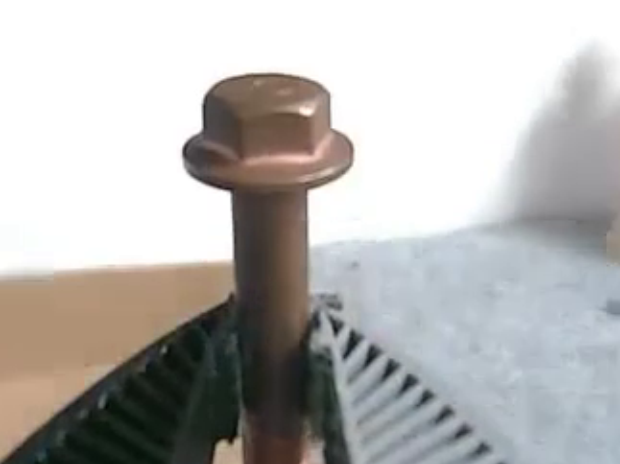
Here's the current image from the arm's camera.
Please compute the straight-line distance between pixel (400, 146) and the copper bolt near (265, 162). In centimetres, please. No need to be exact. Digits only. -> 47
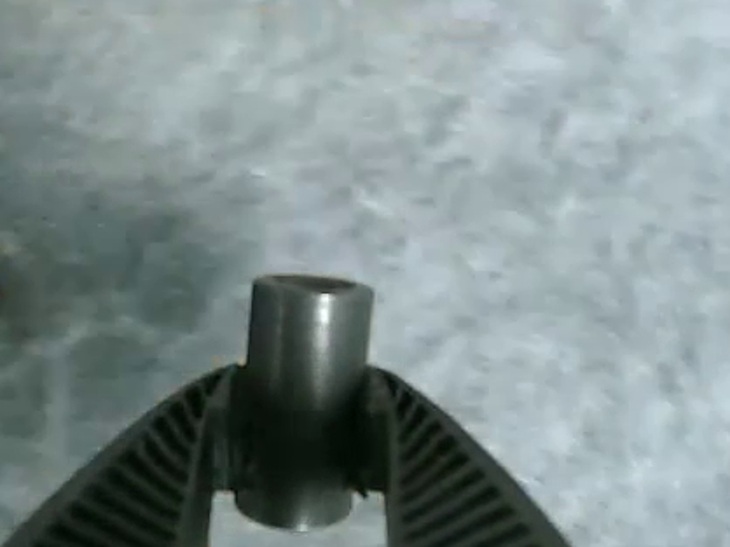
Please compute the straight-line distance between pixel (528, 430) and the black sleeve near (308, 338). In centimetres, please. No need to be exact. Digits only. -> 9
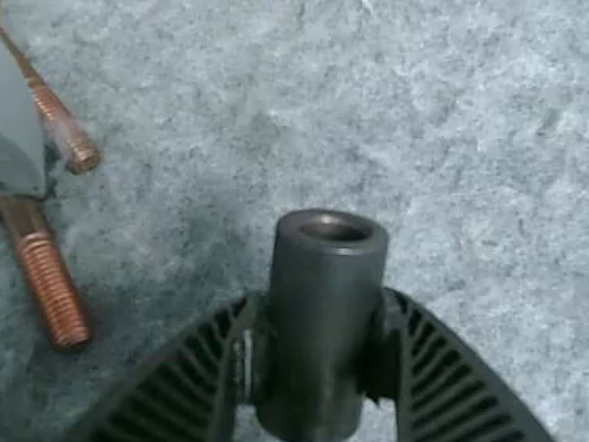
Please compute the straight-line distance between the black sleeve near (325, 272) and pixel (277, 8). In centimetres, please. No need to be exact. Digits only. -> 13
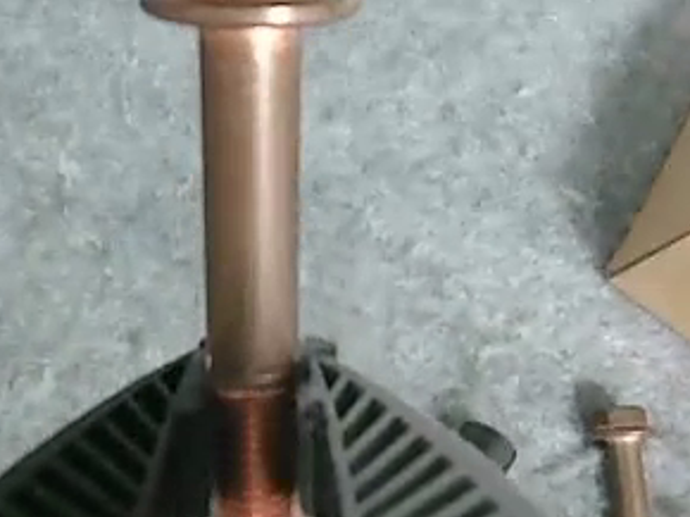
Please compute the straight-line distance between the copper bolt near (248, 189) and pixel (115, 189). In centimetres, please. No need to be exact. Digits only. -> 22
